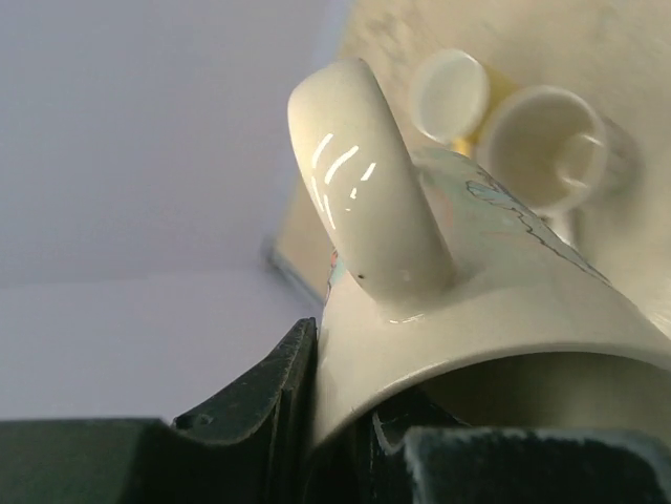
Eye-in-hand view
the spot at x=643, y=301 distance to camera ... 39.3 cm
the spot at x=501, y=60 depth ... 47.7 cm
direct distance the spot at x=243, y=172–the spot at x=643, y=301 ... 57.5 cm
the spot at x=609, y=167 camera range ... 40.6 cm
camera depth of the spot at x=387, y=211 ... 7.6 cm
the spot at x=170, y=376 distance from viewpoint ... 56.6 cm
